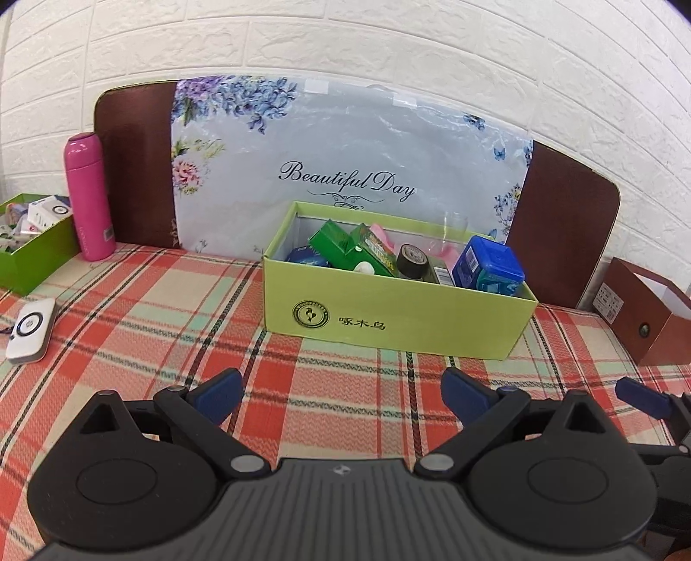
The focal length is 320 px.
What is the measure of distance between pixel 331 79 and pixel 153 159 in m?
0.271

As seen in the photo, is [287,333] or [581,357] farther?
[581,357]

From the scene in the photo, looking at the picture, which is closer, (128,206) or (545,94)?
(545,94)

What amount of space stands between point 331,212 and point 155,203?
0.883 feet

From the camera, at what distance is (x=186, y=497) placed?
0.150 feet

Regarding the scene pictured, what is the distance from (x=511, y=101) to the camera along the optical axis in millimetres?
336

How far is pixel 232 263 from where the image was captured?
1.418 ft

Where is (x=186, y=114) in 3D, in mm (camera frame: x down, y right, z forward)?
(-234, -204, 339)

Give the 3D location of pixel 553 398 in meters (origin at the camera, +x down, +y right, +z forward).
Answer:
(0.124, 0.249, 0.302)

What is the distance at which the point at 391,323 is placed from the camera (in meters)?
0.312

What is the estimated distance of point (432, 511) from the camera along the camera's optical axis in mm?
46

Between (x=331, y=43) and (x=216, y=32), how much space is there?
0.158m

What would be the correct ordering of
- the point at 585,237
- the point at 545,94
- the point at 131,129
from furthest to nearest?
1. the point at 585,237
2. the point at 131,129
3. the point at 545,94

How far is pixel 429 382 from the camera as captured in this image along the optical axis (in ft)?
0.998

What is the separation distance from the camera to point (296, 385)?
28.1 cm

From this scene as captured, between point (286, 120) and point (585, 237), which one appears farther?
point (585, 237)

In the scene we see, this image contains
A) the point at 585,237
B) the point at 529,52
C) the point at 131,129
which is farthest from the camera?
the point at 585,237

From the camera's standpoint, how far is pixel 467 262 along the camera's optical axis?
317mm

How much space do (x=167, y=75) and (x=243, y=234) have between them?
0.272 metres

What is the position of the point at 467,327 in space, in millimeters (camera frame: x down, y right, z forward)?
(36, 130, 309)

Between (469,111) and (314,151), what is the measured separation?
0.214m

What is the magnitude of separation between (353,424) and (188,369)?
16.0 cm

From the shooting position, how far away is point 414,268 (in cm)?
33.7
